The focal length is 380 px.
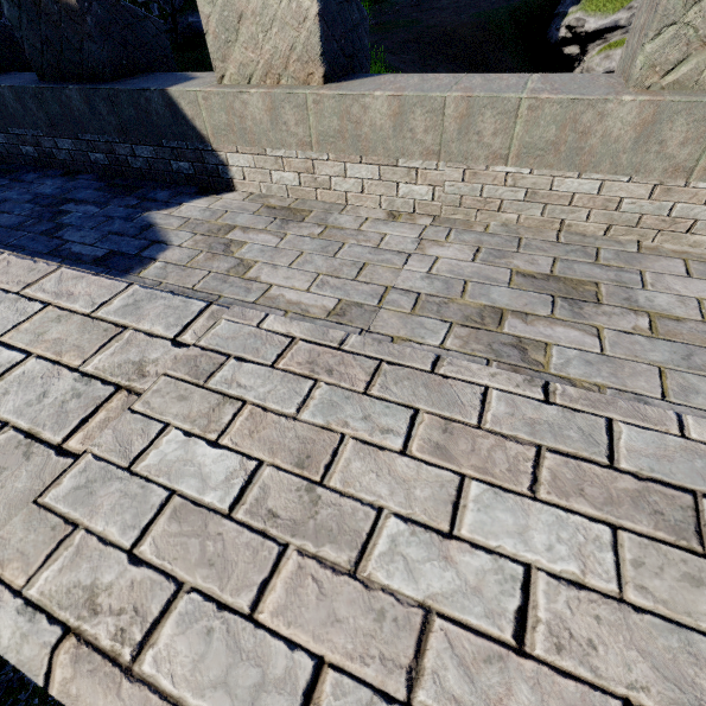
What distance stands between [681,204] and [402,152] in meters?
2.36

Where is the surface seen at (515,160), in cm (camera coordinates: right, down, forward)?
(142, -168, 336)

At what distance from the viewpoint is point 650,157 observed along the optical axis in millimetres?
2990

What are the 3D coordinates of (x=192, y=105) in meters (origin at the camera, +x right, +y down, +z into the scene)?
(-1.77, -2.73, 4.21)

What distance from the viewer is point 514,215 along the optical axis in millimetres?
3668

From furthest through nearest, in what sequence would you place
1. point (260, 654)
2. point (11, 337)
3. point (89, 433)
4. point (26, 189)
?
point (26, 189) → point (11, 337) → point (89, 433) → point (260, 654)

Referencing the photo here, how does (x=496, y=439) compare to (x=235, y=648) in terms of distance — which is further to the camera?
(x=496, y=439)

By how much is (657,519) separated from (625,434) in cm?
19

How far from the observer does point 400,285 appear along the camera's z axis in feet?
10.2

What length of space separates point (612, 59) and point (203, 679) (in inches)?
824

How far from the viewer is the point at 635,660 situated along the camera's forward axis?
578 millimetres

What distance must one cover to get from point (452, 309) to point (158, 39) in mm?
5698

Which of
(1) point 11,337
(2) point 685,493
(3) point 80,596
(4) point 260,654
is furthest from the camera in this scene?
(1) point 11,337

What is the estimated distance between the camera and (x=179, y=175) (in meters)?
4.94

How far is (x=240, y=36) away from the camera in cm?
382

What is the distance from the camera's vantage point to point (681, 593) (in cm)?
64

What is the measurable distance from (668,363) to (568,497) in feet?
7.23

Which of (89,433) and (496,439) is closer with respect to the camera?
(496,439)

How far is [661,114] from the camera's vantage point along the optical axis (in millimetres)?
2811

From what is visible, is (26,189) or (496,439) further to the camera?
(26,189)

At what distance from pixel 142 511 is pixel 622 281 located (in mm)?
3454

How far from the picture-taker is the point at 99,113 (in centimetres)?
478

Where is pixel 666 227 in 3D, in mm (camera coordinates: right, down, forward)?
(2651, -1062, 3261)
